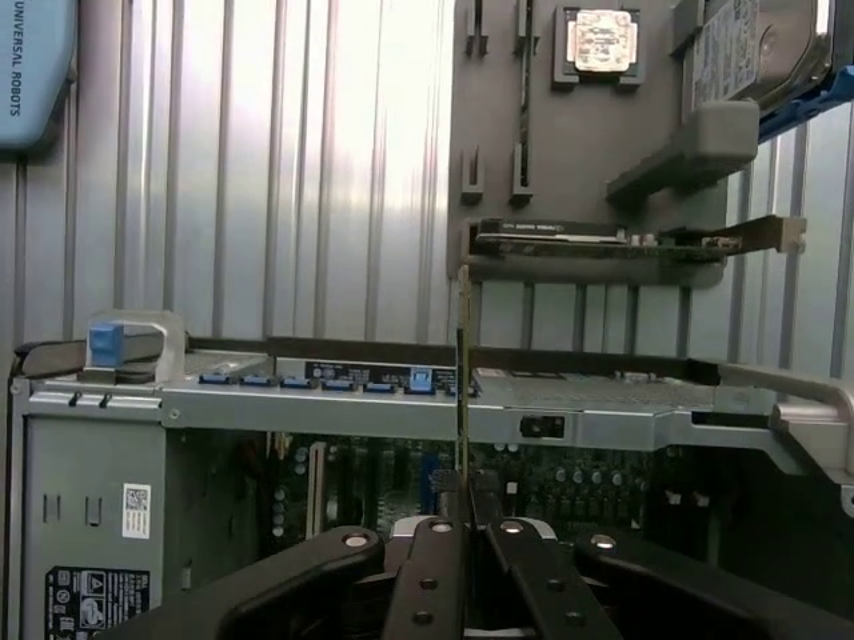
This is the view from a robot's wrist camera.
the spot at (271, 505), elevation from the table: 1.8cm
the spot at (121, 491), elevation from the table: 16.1cm
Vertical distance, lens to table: 40.0cm
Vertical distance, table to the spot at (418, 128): 0.0cm
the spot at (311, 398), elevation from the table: 16.6cm
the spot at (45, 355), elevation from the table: 15.2cm
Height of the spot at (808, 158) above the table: 0.0cm
